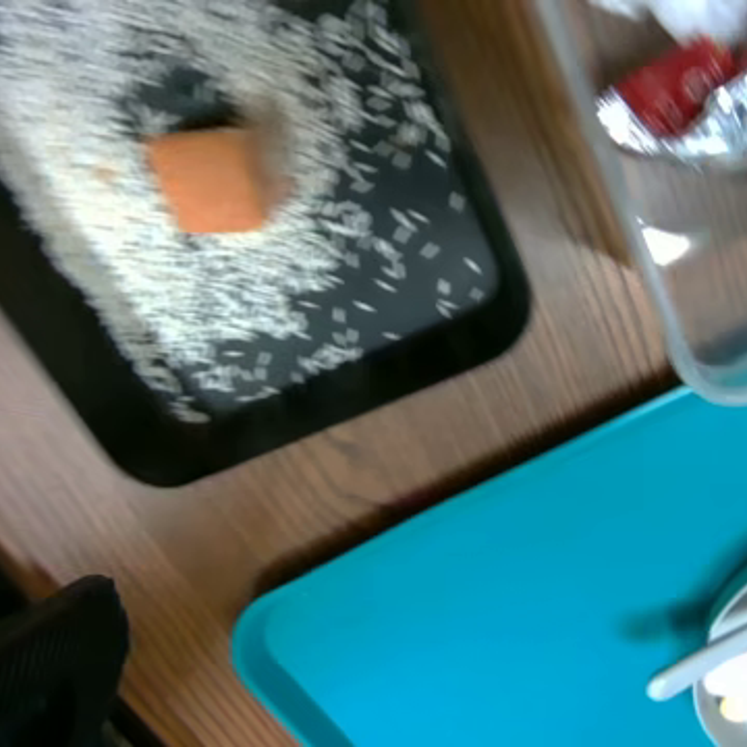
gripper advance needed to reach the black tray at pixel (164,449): 0.183 metres.
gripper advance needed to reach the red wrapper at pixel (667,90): 0.172 metres.
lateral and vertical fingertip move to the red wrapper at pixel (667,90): Right 0.074 metres, up 0.059 metres.
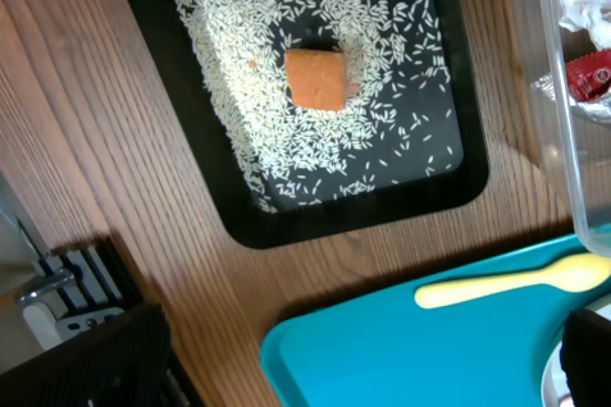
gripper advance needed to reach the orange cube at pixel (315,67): 0.197 metres.
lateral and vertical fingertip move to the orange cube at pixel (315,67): Left 0.032 metres, up 0.019 metres.
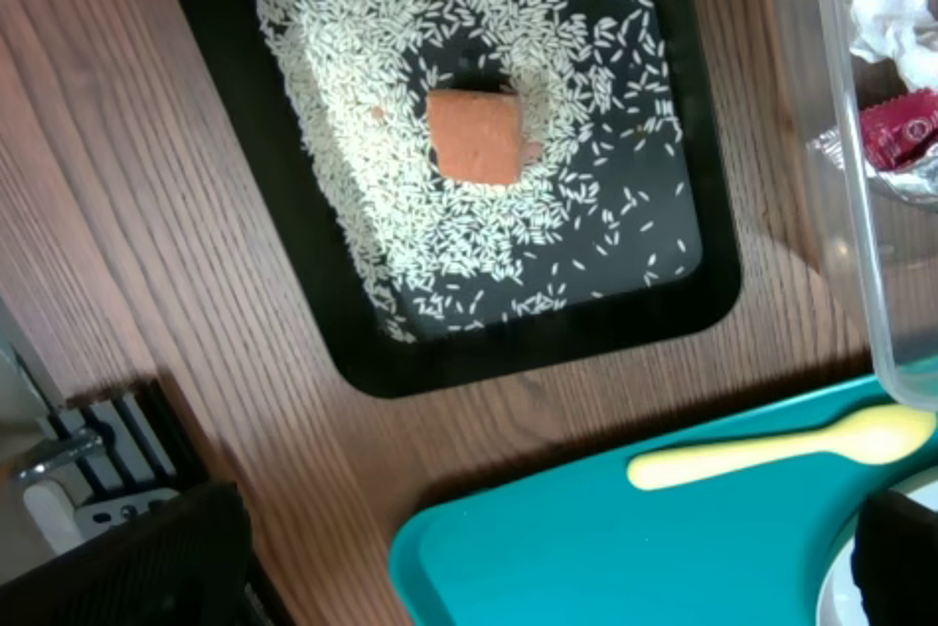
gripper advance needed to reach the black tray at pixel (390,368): 0.195 metres.
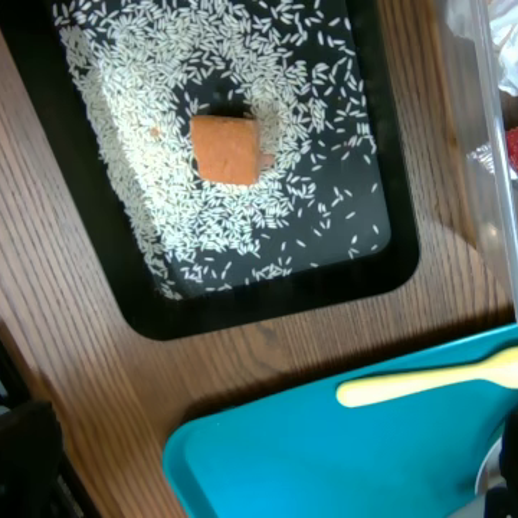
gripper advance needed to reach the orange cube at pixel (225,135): 0.197 metres.
